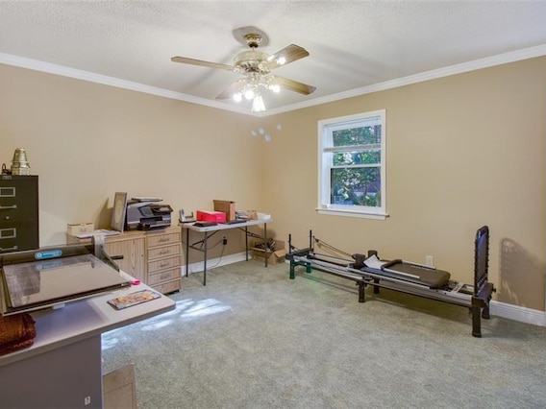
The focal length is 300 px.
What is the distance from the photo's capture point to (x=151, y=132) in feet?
12.9

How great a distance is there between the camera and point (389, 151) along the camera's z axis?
372 centimetres

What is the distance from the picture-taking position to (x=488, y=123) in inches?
117

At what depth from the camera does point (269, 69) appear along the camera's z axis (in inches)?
102

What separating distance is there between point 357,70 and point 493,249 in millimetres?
2338

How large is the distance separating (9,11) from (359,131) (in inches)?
145

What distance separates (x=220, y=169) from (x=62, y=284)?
3715 mm

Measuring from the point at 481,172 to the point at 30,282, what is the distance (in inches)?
143

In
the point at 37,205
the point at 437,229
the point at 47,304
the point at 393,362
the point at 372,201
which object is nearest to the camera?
the point at 47,304

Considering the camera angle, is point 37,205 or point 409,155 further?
point 409,155

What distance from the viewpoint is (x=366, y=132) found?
4054 millimetres

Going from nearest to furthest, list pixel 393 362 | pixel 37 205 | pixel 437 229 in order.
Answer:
1. pixel 393 362
2. pixel 37 205
3. pixel 437 229

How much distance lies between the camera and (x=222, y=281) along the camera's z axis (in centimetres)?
400

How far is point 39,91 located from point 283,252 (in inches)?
145

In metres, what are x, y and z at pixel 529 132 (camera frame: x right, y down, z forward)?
(2.38, -0.67, 2.75)

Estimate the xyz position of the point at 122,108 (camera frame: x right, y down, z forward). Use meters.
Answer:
(-1.82, -1.16, 3.66)

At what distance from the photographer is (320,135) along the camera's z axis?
4.44 meters

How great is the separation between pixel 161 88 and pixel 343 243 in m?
3.23

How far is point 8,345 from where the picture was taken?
36.6 inches

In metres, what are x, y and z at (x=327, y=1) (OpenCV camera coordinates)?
(0.37, -1.37, 2.02)

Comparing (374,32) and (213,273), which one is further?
(213,273)

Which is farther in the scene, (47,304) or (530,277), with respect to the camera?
(530,277)

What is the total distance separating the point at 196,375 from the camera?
208 cm
